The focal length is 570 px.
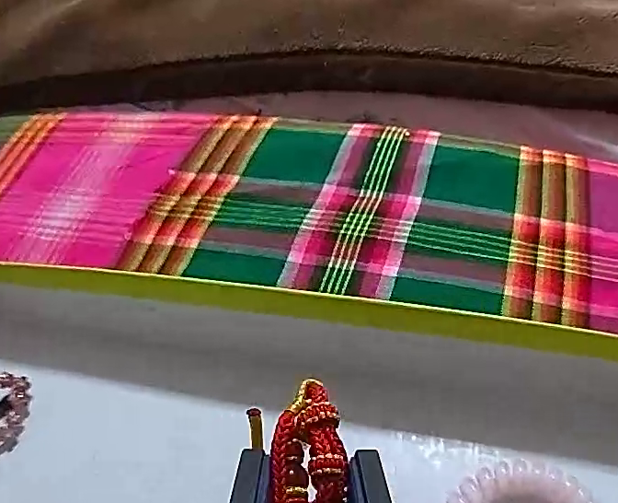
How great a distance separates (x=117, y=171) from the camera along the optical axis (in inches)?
10.11

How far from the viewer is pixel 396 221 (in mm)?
211

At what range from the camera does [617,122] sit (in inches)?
17.52

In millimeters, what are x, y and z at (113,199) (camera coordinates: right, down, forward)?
(-87, -25, 244)

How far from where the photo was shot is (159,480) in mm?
150

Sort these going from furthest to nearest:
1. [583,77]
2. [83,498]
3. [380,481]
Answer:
[583,77] > [83,498] > [380,481]

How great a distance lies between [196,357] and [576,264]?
0.446 feet

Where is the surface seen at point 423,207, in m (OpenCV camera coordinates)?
(0.044, -0.017, 0.217)

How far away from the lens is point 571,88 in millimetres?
456

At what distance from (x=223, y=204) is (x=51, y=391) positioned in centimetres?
10.1

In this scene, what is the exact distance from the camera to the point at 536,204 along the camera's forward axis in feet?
0.697

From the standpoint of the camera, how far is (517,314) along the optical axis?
0.176 metres

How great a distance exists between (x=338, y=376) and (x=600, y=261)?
108 mm

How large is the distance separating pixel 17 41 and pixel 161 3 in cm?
18.5

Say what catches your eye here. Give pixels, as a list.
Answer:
- red cord bracelet (309, 493)

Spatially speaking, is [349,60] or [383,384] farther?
[349,60]

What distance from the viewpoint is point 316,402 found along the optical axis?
133 millimetres

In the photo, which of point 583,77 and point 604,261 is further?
point 583,77
